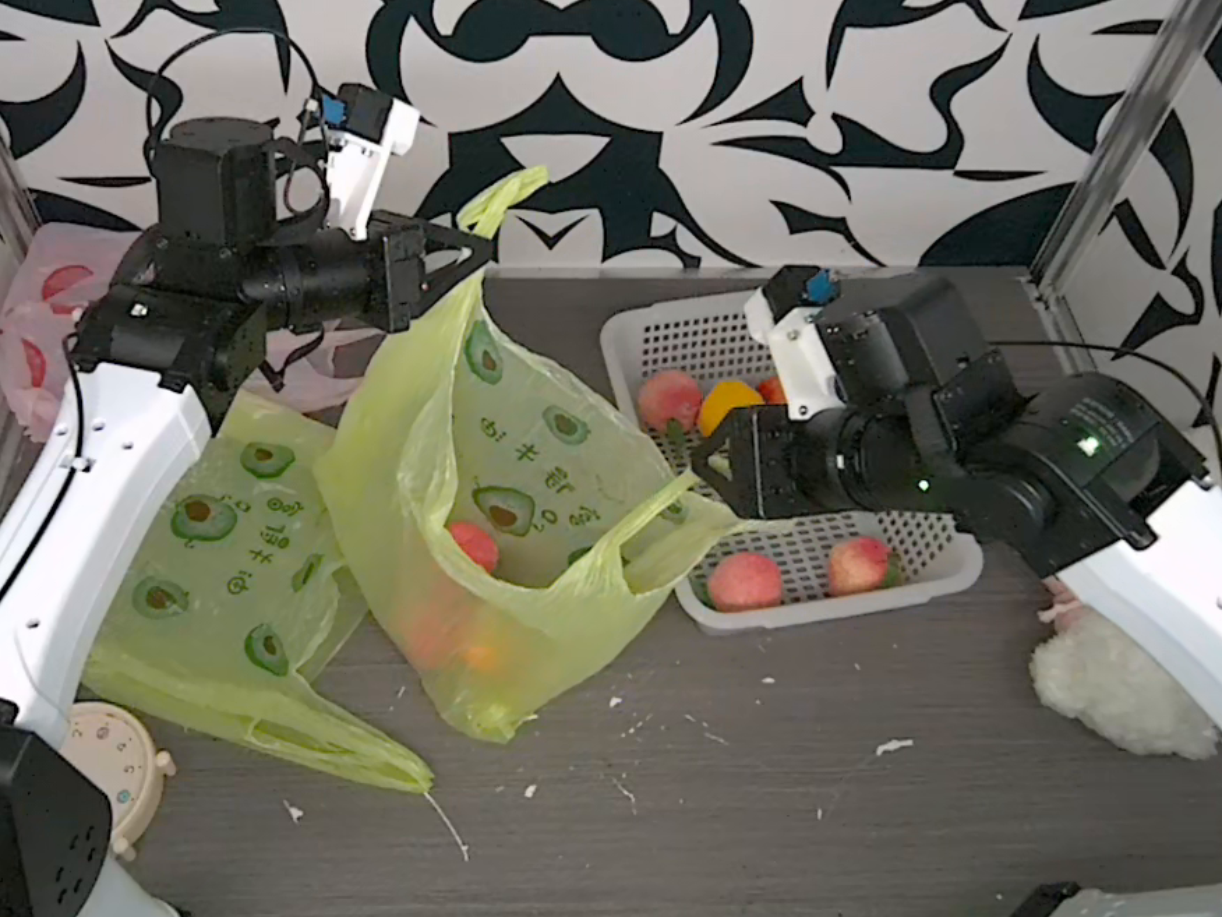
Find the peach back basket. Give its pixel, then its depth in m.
(860, 563), 0.925 m
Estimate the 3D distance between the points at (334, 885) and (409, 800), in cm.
8.3
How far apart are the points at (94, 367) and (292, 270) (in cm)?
13.8
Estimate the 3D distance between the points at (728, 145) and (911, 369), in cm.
68.6
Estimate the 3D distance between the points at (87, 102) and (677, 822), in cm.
89.2
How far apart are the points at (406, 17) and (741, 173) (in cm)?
40.5
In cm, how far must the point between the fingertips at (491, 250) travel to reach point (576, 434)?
15.1
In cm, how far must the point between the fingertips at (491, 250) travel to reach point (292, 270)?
15.1
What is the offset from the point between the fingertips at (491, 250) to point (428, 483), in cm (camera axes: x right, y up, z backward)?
-4.4, -16.1, -2.2
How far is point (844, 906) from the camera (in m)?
0.807
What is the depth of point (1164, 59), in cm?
103.1
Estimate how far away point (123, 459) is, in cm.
49.9
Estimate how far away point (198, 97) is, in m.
1.081
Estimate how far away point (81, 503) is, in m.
0.483
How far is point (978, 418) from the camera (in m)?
0.503
